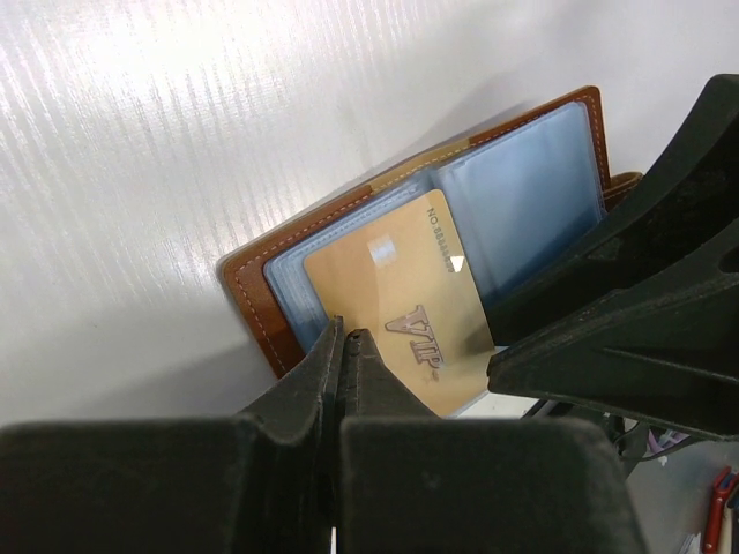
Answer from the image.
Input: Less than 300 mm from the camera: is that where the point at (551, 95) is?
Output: Yes
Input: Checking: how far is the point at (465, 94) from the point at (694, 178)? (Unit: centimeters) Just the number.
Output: 8.8
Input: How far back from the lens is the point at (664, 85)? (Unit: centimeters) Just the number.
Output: 29.9
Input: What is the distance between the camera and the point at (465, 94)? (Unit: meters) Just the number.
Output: 0.183
